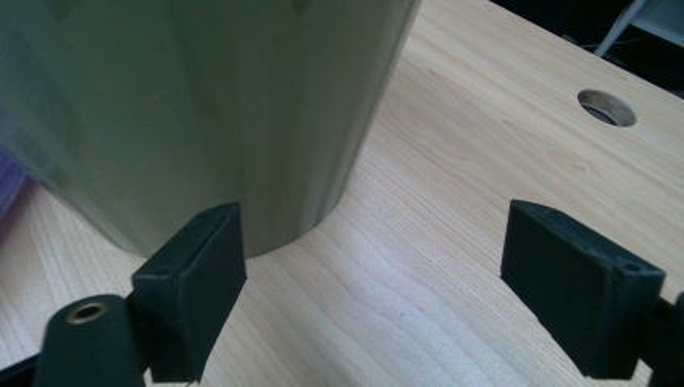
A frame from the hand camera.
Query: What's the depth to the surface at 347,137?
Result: approx. 13.8cm
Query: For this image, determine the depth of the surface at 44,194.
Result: approx. 17.7cm
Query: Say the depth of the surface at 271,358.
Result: approx. 14.6cm
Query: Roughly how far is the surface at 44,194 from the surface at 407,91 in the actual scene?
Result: approx. 23.8cm
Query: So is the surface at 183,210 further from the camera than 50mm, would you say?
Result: yes
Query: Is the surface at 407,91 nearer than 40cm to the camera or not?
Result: yes
